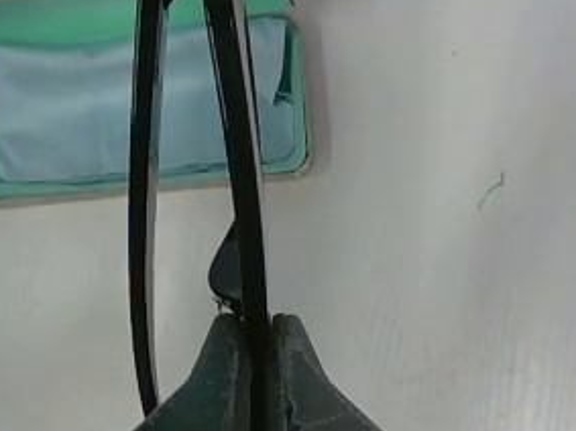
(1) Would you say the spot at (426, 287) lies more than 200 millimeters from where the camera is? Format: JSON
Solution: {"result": true}
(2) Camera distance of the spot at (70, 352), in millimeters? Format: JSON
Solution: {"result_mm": 346}
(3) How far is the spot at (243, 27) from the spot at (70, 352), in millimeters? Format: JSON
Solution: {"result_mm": 270}
